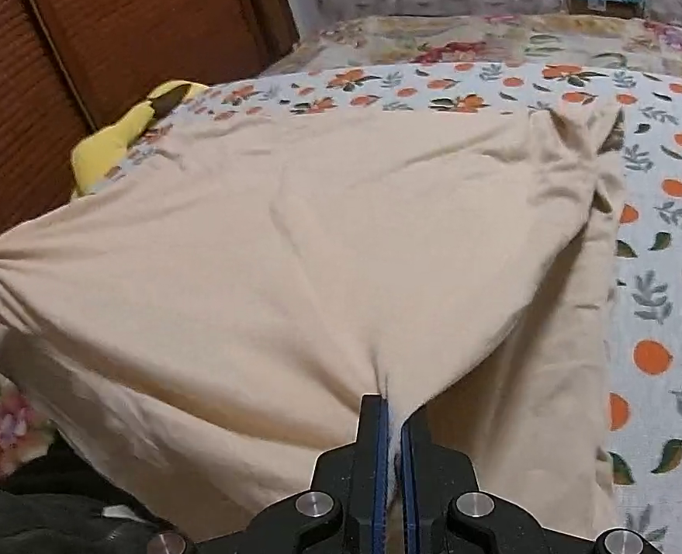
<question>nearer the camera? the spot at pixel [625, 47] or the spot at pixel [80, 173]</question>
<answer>The spot at pixel [80, 173]</answer>
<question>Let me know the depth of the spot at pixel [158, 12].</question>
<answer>Approximately 1.102 m</answer>
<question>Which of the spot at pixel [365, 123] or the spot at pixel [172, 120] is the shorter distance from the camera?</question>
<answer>The spot at pixel [365, 123]</answer>
